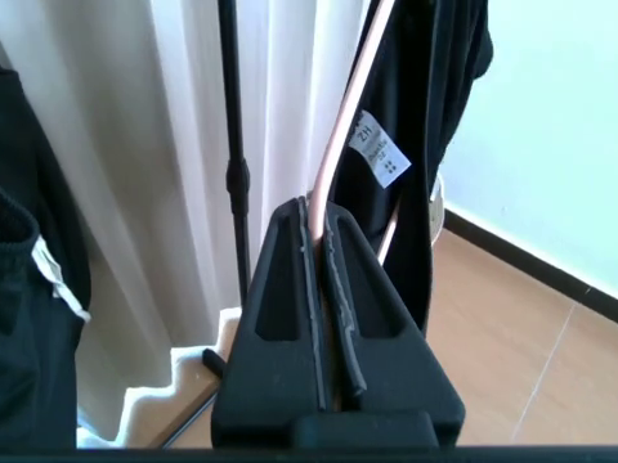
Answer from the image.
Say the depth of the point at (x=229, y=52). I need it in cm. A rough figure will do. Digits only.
44
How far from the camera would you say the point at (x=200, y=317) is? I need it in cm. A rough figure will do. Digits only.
111
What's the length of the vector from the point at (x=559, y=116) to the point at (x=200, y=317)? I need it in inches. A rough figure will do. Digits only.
45
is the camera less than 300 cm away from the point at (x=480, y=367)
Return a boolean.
true
